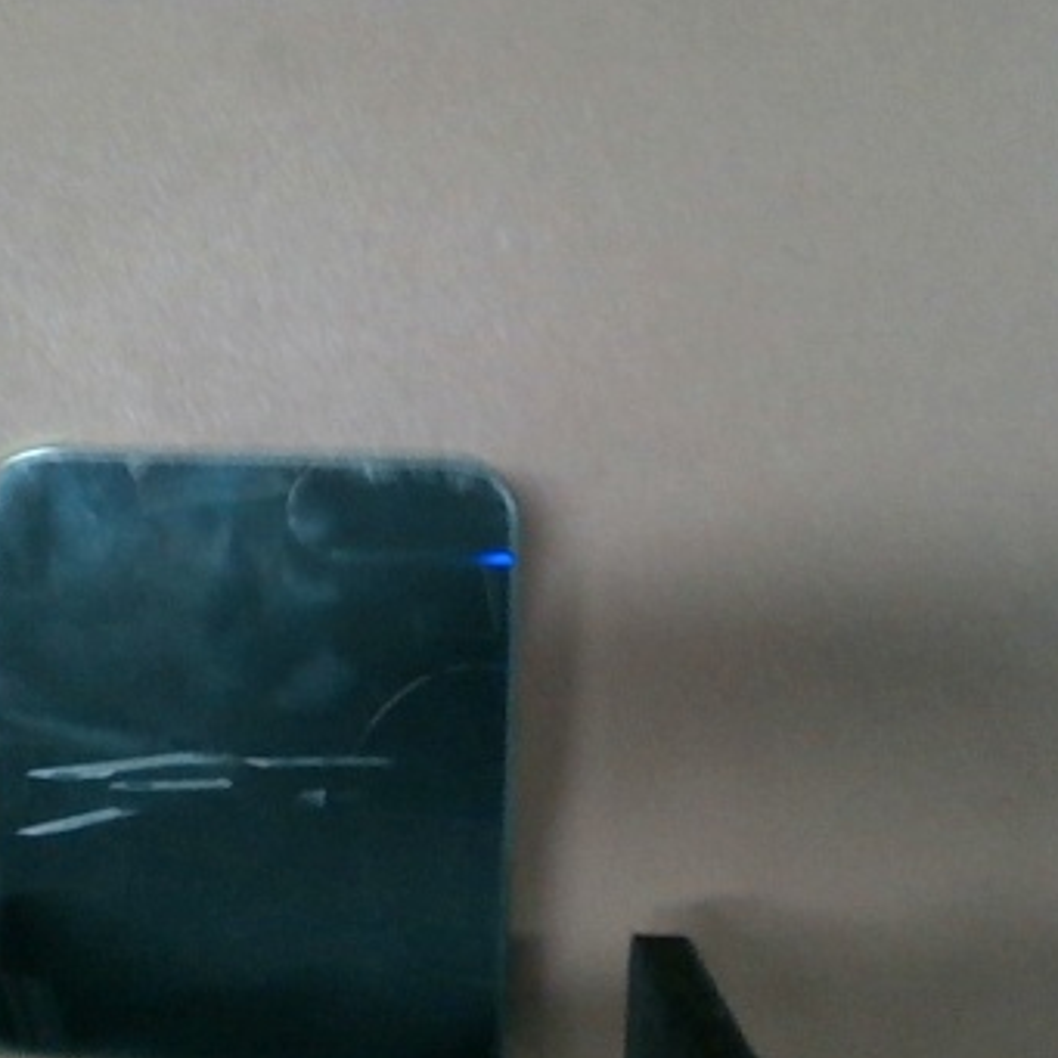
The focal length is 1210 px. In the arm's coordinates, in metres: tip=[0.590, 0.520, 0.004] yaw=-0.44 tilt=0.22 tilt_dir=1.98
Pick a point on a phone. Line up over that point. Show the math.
Phone: pixel (243, 777)
Spot straight below the gripper: (285, 963)
Offset right in the image ≈ -0.005 m
Offset up in the image ≈ 0.025 m
Image right, in the arm's axes = (cos(yaw), sin(yaw)) = (cos(-0.44), sin(-0.44)) = (0.905, -0.426)
Image up, in the arm's axes = (-sin(yaw), cos(yaw)) = (0.426, 0.905)
Move = offset right · image right + offset up · image up = -0.005 · (0.905, -0.426) + 0.025 · (0.426, 0.905) = (0.006, 0.025) m
New position = tip + move = (0.590, 0.520) + (0.006, 0.025) = (0.596, 0.545) m
Length of the move = √(0.006² + 0.025²) = 0.026 m
Lined up before the move (within 0.02 m)? 0.026 ≥ 0.02, so no
